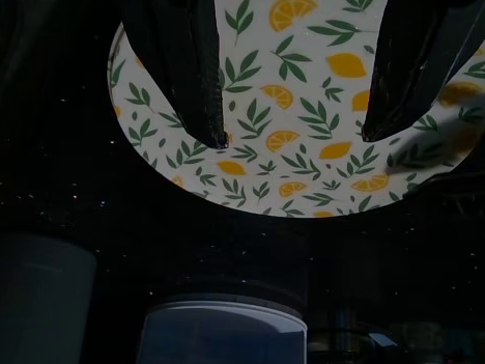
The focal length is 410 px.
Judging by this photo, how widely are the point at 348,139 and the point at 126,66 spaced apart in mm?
131

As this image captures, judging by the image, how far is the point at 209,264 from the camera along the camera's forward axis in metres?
0.427

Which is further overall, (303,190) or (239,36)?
(303,190)

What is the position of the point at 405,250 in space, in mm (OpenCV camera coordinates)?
(149, 63, 366)

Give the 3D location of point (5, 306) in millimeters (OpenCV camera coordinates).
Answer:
(-198, 104, 343)

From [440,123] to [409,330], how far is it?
47.6 cm

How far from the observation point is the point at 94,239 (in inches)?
15.25

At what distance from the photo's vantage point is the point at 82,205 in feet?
1.092

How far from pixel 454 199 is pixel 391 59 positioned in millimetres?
188

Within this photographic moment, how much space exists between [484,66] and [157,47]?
171 millimetres

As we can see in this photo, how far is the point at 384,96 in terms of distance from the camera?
0.095 meters

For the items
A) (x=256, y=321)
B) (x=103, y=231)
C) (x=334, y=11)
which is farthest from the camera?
(x=256, y=321)

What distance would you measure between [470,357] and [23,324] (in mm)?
713

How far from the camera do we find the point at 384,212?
315 mm

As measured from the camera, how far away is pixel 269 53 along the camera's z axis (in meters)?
0.194

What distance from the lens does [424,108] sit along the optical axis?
88mm

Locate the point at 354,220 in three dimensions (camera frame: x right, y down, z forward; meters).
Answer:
(0.090, 0.031, 0.327)

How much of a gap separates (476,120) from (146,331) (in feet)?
1.474

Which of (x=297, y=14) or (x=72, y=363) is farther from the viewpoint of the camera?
(x=72, y=363)

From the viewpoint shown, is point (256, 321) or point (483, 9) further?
point (256, 321)

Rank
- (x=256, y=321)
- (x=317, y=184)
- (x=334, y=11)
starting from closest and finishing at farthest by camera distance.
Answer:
(x=334, y=11), (x=317, y=184), (x=256, y=321)

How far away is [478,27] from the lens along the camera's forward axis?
6.9 cm

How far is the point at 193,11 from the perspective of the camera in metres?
0.072
